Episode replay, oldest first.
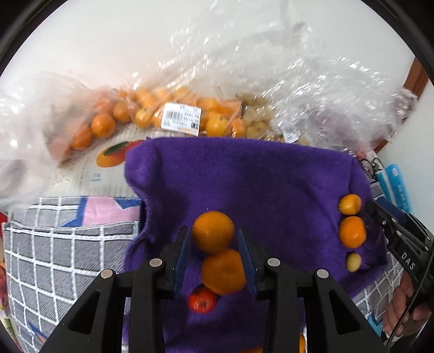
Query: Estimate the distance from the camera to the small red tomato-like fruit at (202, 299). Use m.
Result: 0.116 metres
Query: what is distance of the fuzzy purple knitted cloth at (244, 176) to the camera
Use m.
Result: 0.196 metres
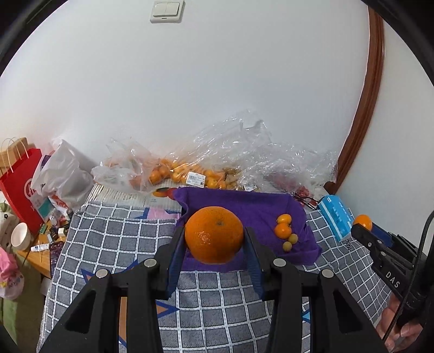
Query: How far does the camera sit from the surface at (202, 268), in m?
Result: 0.297 metres
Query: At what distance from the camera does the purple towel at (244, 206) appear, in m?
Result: 0.462 metres
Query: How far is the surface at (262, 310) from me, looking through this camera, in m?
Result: 0.248 metres
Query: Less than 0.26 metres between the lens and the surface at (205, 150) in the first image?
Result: yep
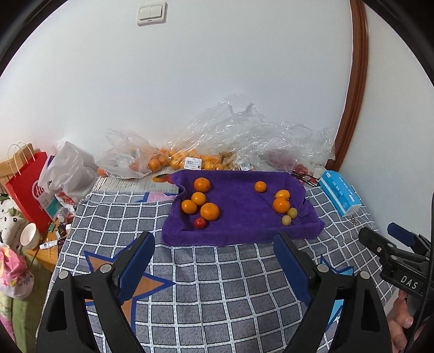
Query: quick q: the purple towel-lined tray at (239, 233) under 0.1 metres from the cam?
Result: nope
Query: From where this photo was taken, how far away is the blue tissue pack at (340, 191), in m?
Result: 0.399 metres
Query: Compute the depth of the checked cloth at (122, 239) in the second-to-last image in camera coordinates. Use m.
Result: 0.318 metres
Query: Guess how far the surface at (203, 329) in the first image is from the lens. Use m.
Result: 0.113 metres
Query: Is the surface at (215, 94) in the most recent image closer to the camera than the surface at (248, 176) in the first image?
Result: nope
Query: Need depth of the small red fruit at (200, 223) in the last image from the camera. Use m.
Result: 0.340 metres
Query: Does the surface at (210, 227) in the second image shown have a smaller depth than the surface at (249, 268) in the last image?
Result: yep
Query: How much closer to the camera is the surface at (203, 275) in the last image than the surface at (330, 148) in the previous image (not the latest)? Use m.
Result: 0.314 metres
